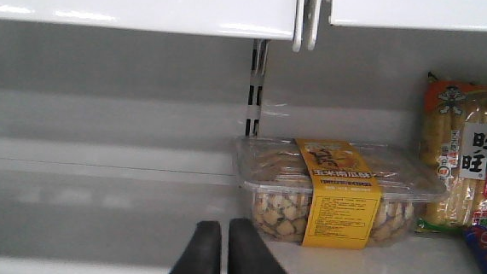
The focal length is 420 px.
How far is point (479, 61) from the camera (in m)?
0.561
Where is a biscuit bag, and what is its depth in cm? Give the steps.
Pixel: (456, 144)
Endpoints: (456, 82), (456, 231)
Apparent span = 231 − 82 = 149 px
Real span ≈ 19.0 cm
Depth = focal length × real span / apparent span = 420 × 19.0 / 149 = 53.6 cm
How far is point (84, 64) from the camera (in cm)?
57.8
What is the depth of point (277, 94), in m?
0.583
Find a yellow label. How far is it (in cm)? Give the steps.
Pixel: (346, 189)
Endpoints: (313, 195), (380, 190)
Apparent span = √((380 − 313)² + (195 − 190)²) = 67 px
Real span ≈ 7.2 cm
Depth = focal length × real span / apparent span = 420 × 7.2 / 67 = 45.1 cm
